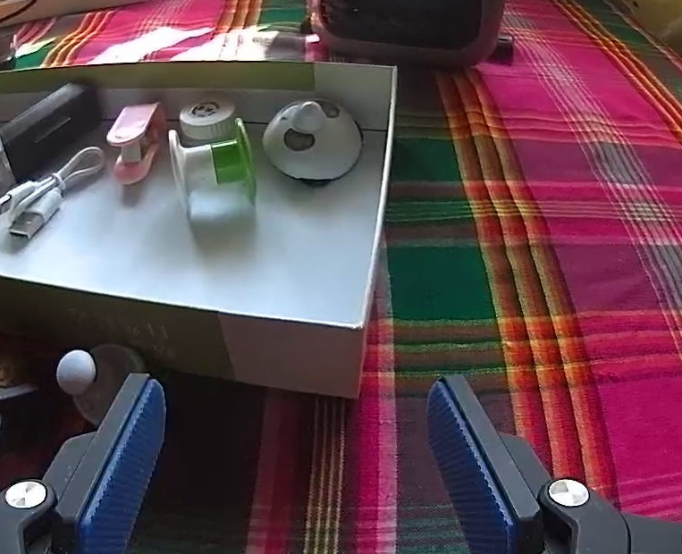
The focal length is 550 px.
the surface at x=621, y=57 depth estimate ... 13.3 in.
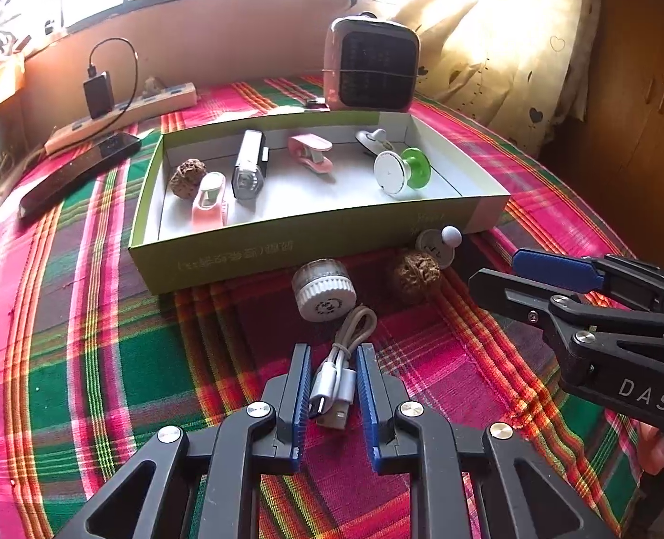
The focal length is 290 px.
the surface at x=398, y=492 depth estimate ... 3.5 in.
